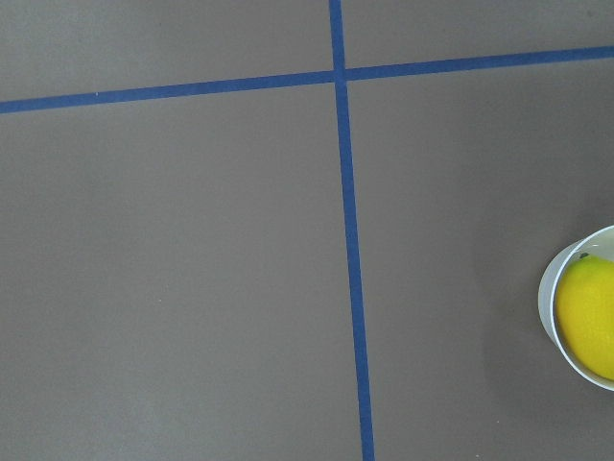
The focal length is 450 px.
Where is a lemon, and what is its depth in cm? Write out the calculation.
Position in the image: (585, 290)
Edge pixels: (584, 256), (584, 365)
Size in pixels = 365 - 256 = 109 px
True size ≈ 8.4 cm
Distance from the camera = focal length · true size / size in pixels = 450 · 8.4 / 109 = 34.7 cm
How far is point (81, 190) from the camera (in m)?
0.385
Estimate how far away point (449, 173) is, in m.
0.369
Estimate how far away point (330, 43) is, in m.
0.375
